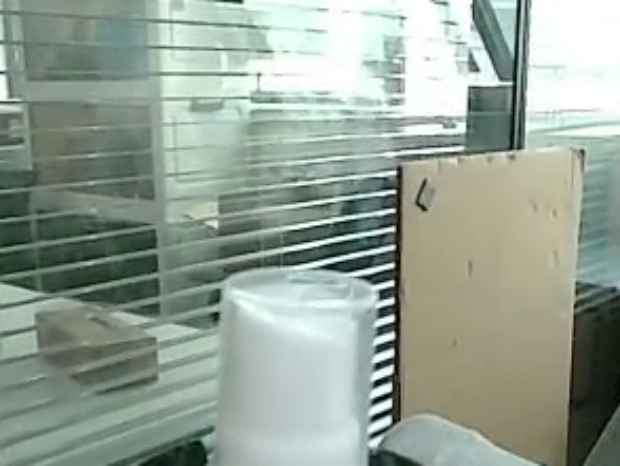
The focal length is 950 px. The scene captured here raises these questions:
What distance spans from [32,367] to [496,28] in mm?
712

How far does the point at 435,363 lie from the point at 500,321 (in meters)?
0.13

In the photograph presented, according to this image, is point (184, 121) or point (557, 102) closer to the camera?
point (184, 121)

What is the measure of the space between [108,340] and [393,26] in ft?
1.52

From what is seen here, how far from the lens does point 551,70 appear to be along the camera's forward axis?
50.64 inches

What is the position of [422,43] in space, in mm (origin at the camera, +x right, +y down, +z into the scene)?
(125, -209, 1074)

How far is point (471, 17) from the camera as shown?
1.14 metres

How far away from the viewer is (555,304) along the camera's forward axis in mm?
1271

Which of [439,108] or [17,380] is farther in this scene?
[439,108]

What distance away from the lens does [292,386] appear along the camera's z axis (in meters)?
0.12

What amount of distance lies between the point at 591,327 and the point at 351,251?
0.57m

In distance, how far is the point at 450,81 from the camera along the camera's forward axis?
44.13 inches

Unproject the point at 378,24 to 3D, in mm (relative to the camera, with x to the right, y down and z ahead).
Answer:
(72, -216, 1014)

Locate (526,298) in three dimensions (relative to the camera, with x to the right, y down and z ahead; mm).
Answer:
(279, 84, 1215)

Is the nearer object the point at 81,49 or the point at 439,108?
the point at 81,49

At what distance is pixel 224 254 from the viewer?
2.920 feet

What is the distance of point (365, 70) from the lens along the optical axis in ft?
3.31

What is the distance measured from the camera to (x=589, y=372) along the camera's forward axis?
1.45m

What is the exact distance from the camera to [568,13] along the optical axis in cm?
130.3

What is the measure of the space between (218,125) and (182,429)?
281mm

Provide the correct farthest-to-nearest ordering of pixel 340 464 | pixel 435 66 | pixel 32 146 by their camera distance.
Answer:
pixel 435 66
pixel 32 146
pixel 340 464

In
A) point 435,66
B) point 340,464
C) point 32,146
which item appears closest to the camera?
point 340,464

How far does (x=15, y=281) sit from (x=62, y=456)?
0.509ft
